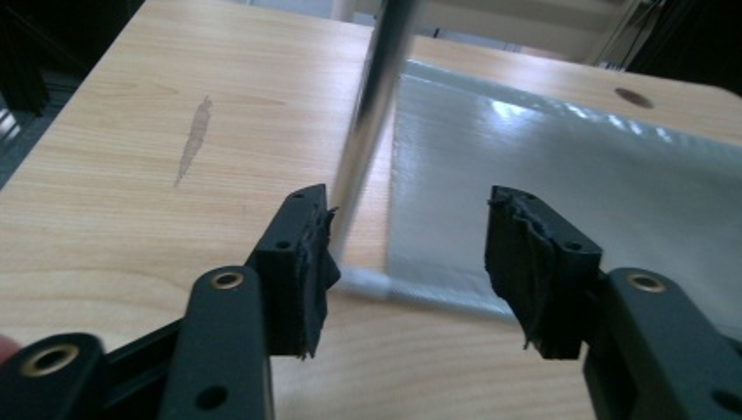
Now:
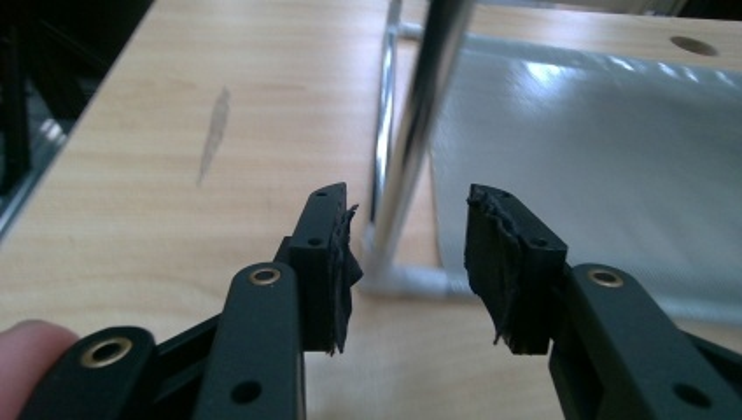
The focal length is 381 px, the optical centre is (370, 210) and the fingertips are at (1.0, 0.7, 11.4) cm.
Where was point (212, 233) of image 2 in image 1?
[187, 234]
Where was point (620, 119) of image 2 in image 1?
[571, 160]
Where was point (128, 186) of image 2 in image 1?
[105, 183]
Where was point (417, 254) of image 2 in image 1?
[371, 262]
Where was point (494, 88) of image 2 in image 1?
[459, 120]
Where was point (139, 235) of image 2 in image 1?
[114, 231]
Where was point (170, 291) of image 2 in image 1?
[143, 287]
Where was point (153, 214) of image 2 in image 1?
[129, 212]
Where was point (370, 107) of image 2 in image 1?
[345, 127]
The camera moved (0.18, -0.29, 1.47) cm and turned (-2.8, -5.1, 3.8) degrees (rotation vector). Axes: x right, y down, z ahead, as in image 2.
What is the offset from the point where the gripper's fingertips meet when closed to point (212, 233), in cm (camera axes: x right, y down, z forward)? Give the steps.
Match in image 1: (187, 234)
Lens distortion: small
Corrected for the turn = (187, 234) rotated by (2.8, 5.1, -3.8) degrees = (229, 225)
Parallax in x = 229 - 212 = 17 px
Pixels from centre = 229 - 370 = -141 px
Depth = (focal length * move right - pixels from centre * move ahead) / parallax = (381 * 0.18 - (-141) * 1.47) / 17 = (68.58 - (-207.27)) / 17 = 275.85 / 17 = 16.2 cm
Right of the camera = (x - centre x) * depth / focal length = (212 - 370) * 16.2 / 381 = -6.7 cm
Down from the camera = (y - centre y) * depth / focal length = (233 - 210) * 16.2 / 381 = 1.0 cm
From the fingertips = (right, down, depth) - fingertips = (-6.7, 1.0, 16.2) - (1.0, 0.7, 11.4) = (-7.7, 0.3, 4.8) cm
Between the fingers? no
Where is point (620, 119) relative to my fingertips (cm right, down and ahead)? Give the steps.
Match in image 1: (571, 160)
Lens distortion: small
Corrected for the turn = (571, 160) rotated by (2.8, 5.1, -3.8) degrees = (614, 122)
Parallax in x = 614 - 620 = -6 px, too small to triangulate
Depth: about 28.1 cm
Right of the camera: about 18.6 cm
Down from the camera: about -6.7 cm
From the fingertips = (right, down, depth) - fingertips = (18.6, -6.7, 28.1) - (1.0, 0.7, 11.4) = (17.6, -7.4, 16.7) cm
Between the fingers? no
